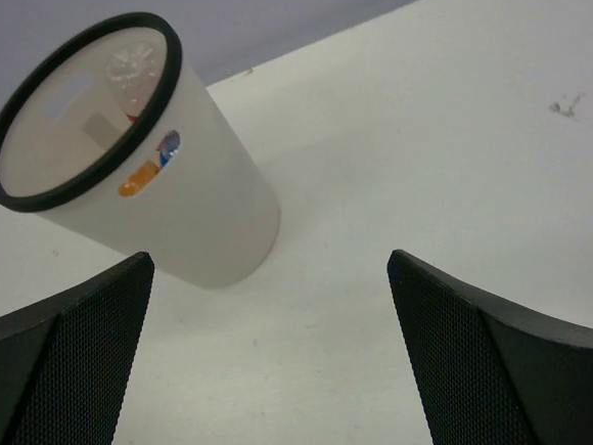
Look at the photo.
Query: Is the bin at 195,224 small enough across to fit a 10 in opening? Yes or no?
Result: Yes.
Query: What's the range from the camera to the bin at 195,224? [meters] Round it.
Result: Estimated at 0.35 m.
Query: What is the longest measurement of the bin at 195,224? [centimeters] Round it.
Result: That's around 27 cm.
